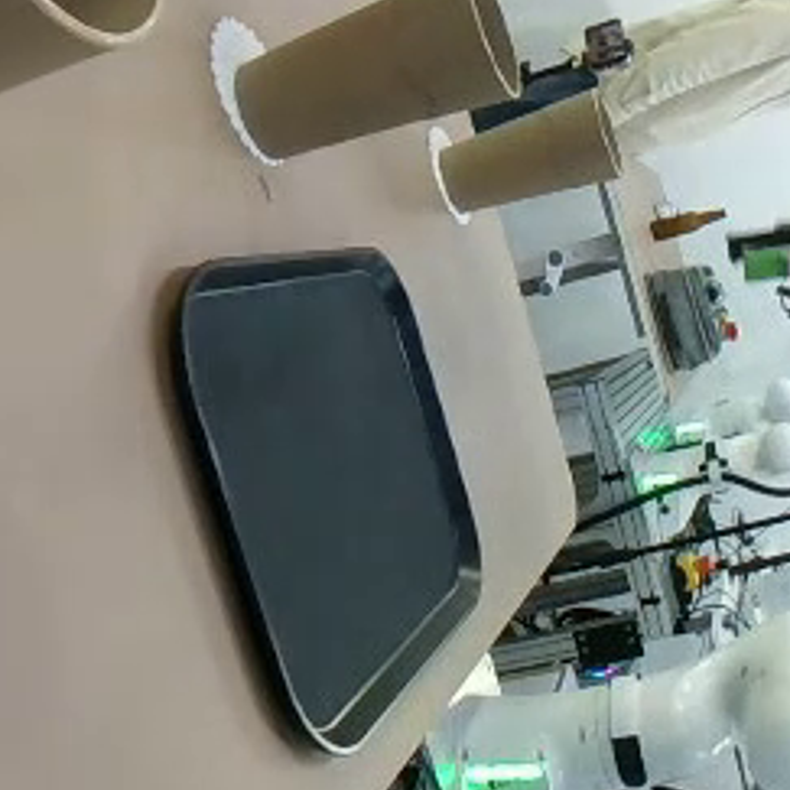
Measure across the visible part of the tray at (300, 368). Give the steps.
Physical span ≈ 27.7 cm
Opposite edges: (268, 259), (397, 692)
Span in the image = sqrt((397 - 268)^2 + (692 - 259)^2) = 452 px
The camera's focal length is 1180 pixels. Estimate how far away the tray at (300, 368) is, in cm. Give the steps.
Distance from the camera = focal length * physical span / span in the image = 1180 * 27.7 / 452 = 72.3 cm
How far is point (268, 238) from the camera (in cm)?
70.3
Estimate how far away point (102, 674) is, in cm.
43.6
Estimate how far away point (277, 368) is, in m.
0.667
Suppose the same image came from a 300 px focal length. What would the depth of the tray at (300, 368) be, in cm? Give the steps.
Distance from the camera = focal length * physical span / span in the image = 300 * 27.7 / 452 = 18.4 cm
